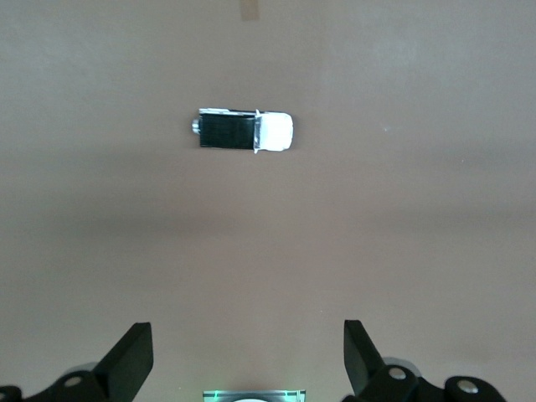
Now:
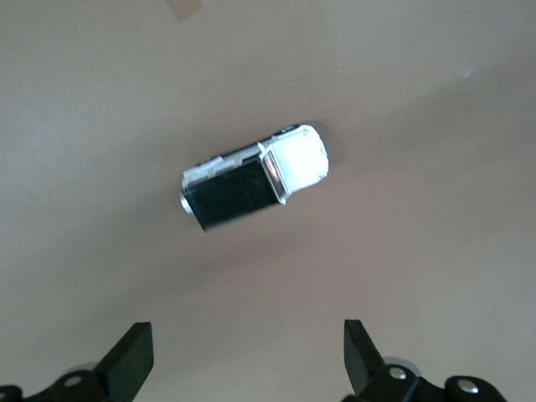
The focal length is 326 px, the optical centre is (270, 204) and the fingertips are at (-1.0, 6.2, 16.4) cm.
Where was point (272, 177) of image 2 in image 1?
[256, 133]
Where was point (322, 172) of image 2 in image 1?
[285, 147]
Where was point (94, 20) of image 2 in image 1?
out of view
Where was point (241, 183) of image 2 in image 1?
[237, 127]
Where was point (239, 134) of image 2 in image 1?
[245, 102]
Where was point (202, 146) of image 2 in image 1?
[218, 99]
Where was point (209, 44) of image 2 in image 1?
[253, 42]
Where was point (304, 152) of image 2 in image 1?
[280, 128]
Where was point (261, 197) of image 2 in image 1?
[245, 142]
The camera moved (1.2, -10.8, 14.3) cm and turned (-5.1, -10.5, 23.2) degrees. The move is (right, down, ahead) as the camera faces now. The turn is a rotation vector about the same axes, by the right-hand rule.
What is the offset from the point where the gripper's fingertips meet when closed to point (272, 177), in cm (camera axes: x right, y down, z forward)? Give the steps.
Same point in image 1: (256, 133)
Lens distortion: small
With the camera's turn undone = (256, 133) rotated by (5.1, 10.5, -23.2) degrees = (281, 102)
Parallax in y = 102 - 177 = -75 px
Pixels from centre = 102 - 204 = -102 px
Depth = (focal length · move down - pixels from centre · move ahead) / parallax = (326 · (-10.8) - (-102) · 14.3) / (-75) = (-3520.8 - (-1458.6)) / (-75) = -2062.2 / (-75) = 27.5 cm
Right of the camera = (x - centre x) · depth / focal length = (272 - 270) · 27.5 / 326 = 0.2 cm
Down from the camera = (y - centre y) · depth / focal length = (177 - 204) · 27.5 / 326 = -2.3 cm
From the fingertips = (right, down, depth) - fingertips = (0.2, -2.3, 27.5) - (-1.0, 6.2, 16.4) = (1.2, -8.5, 11.1) cm
Would the fingertips close on that exact spot? no
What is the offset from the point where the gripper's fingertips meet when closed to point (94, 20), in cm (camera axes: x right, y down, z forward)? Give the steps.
Same point in image 1: out of view, so can't triangulate
Depth by eye ≈ 25.7 cm
Right of the camera ≈ -14.1 cm
Down from the camera ≈ -14.7 cm
From the fingertips = (right, down, depth) - fingertips = (-14.1, -14.7, 25.7) - (-1.0, 6.2, 16.4) = (-13.1, -20.9, 9.3) cm
Would the fingertips close on that exact spot? no
